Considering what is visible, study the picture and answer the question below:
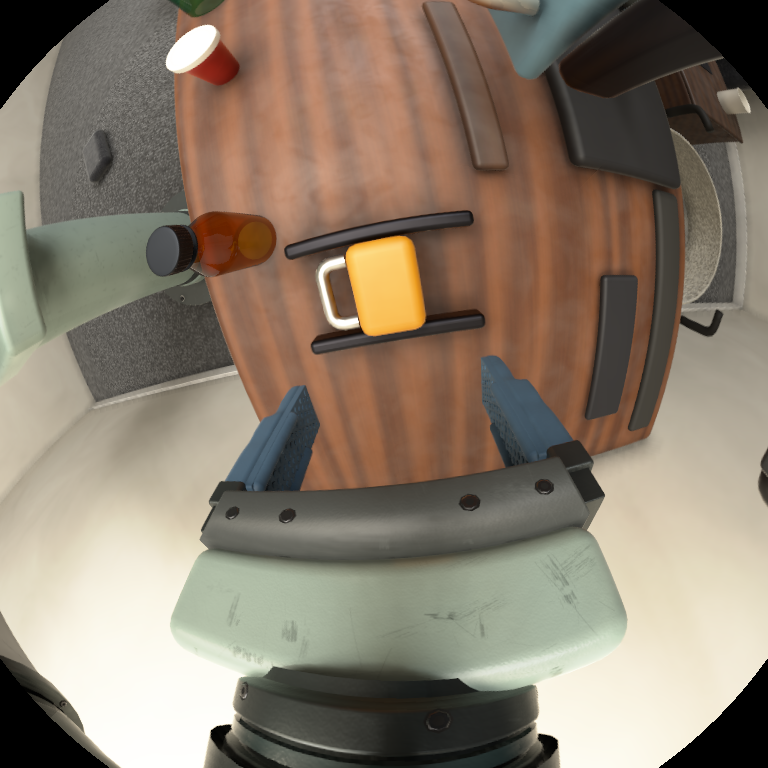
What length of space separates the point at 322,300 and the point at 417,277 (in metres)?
0.080

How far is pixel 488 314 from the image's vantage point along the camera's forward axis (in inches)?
10.39

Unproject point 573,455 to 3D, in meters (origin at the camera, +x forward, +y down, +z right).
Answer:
(0.068, 0.021, 0.055)

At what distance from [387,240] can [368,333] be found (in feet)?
0.238

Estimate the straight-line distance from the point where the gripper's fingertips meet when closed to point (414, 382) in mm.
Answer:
152

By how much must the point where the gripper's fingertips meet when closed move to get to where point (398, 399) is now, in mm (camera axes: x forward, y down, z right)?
(161, 12, 10)

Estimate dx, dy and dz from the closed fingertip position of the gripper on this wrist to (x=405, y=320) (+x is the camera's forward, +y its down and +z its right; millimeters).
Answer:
(55, -53, 10)

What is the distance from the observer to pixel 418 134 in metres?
0.184

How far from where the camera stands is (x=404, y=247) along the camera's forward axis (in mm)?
184

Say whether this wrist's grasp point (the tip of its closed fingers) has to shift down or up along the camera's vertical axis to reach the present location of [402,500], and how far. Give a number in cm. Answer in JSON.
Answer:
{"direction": "down", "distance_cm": 2.1}

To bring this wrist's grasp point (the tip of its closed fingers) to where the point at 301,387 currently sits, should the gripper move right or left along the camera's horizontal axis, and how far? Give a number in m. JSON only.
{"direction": "left", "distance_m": 0.051}

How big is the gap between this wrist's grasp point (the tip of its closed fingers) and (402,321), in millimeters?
77

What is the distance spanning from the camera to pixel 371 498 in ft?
0.208

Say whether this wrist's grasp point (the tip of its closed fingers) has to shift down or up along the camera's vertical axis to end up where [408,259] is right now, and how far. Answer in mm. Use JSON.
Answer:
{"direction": "up", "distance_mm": 93}

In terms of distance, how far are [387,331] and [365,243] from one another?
69 mm

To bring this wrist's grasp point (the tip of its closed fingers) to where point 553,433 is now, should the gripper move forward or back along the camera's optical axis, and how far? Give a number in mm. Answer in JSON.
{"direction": "back", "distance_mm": 73}

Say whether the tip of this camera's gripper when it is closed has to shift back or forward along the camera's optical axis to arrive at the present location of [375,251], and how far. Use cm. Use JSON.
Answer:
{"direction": "forward", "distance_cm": 3.2}

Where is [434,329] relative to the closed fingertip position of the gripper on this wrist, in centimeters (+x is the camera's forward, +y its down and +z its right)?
(8.5, -5.2, 3.7)

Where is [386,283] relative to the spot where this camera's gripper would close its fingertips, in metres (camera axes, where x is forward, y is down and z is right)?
(0.043, -0.077, -0.004)

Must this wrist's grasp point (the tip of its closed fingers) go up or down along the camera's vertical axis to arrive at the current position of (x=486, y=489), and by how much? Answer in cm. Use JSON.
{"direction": "down", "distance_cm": 1.9}
